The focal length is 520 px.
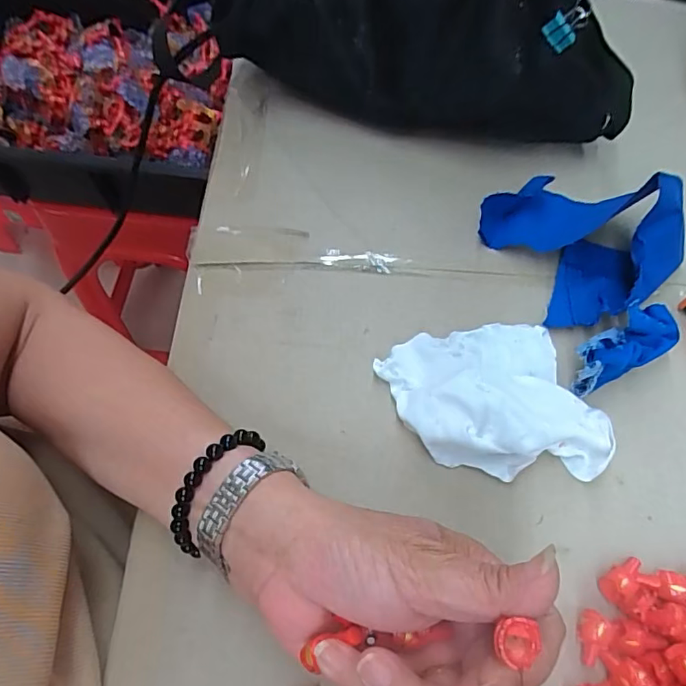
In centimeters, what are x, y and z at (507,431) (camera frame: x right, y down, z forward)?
(8.8, 4.9, 26.5)

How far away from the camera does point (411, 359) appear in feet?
0.999

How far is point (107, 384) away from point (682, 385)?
33.2 cm

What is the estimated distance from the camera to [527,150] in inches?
15.88

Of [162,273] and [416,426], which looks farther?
[162,273]

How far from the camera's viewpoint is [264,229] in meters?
0.375

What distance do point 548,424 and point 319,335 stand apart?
0.146 metres

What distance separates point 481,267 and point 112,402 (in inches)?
9.39

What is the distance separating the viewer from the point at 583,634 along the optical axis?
232mm

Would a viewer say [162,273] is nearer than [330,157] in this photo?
No

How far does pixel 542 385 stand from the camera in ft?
0.952

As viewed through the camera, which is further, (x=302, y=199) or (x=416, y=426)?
(x=302, y=199)

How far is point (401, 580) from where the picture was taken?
17.8cm

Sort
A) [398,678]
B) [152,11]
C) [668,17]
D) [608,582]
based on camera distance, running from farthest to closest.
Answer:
[152,11], [668,17], [608,582], [398,678]

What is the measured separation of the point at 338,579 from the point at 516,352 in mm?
184

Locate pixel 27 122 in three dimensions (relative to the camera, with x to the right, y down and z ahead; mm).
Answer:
(-385, -260, 723)

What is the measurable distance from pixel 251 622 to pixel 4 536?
0.119 metres

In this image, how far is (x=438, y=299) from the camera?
0.338 metres

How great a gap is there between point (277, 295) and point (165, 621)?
0.663ft

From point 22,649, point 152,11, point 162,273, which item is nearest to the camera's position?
point 22,649

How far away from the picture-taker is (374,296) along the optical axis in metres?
0.340

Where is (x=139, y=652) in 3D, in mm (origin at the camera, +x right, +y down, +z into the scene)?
(-105, 162, 253)

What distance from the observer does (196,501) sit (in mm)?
237
